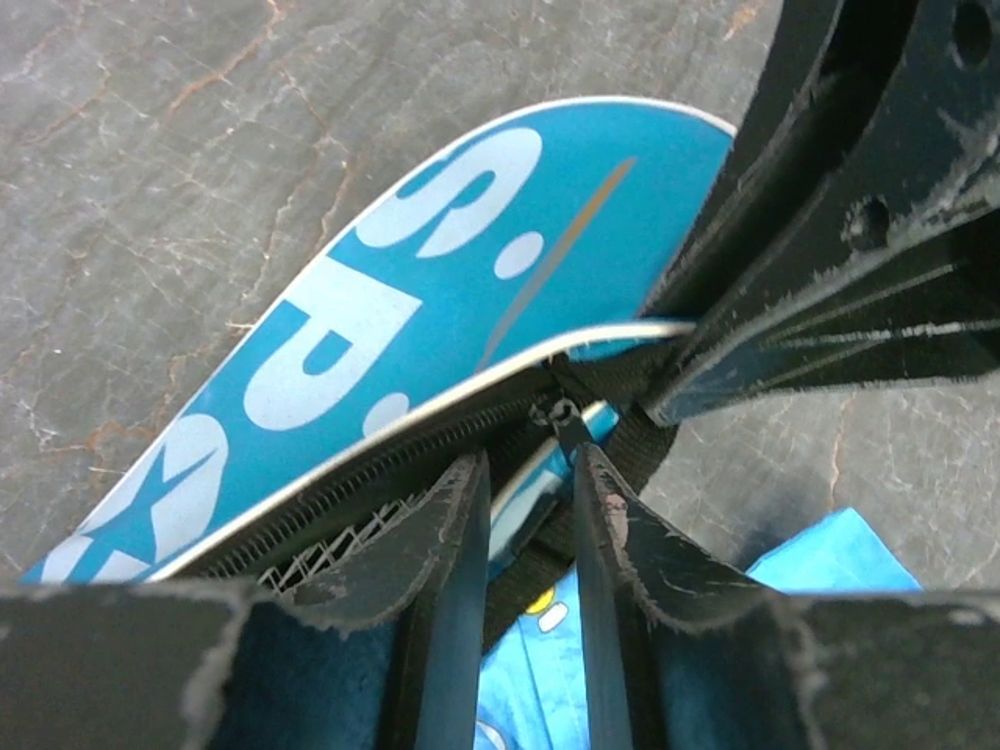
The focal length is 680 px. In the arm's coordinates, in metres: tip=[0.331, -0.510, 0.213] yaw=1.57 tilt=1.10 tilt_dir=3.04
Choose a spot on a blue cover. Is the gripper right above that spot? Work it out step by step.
Blue cover: pixel (835, 558)
Spot straight below the gripper: (531, 461)
Error right in the picture ≈ 0.190 m
Error up in the picture ≈ -0.034 m
Picture right, in the arm's axes = (cos(yaw), sin(yaw)) = (cos(1.57), sin(1.57)) = (0.001, 1.000)
Picture up, in the arm's axes = (-sin(yaw), cos(yaw)) = (-1.000, 0.001)
Move = error right × picture right + error up × picture up = 0.190 × (0.001, 1.000) + (-0.034) × (-1.000, 0.001) = (0.034, 0.190) m
Goal = tip + move = (0.331, -0.510) + (0.034, 0.190) = (0.365, -0.320) m
Length of the move = √(0.034² + 0.190²) = 0.193 m
Lined up (within 0.02 m)? 0.193 ≥ 0.02, so no
